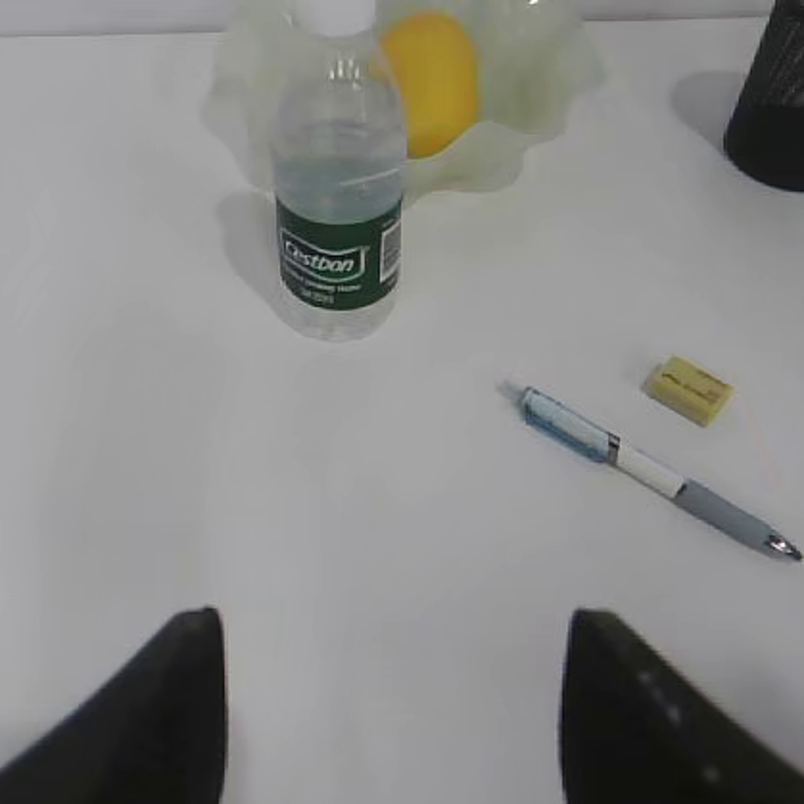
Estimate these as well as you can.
Operator: If the bottle at x=338, y=133 is tapped gently on its left side as the camera sees it, so it shifts a bit, are the yellow eraser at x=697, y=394 and the bottle at x=338, y=133 further apart or closer together afterwards?
Robot: closer together
Operator: Of two statements, 'the yellow eraser is left of the centre' and 'the yellow eraser is right of the centre', which is false, the first or the second?
Robot: the first
Operator: If the photo were flipped upside down, which of the bottle at x=338, y=133 or the yellow eraser would end up nearer the bottom edge?
Robot: the bottle
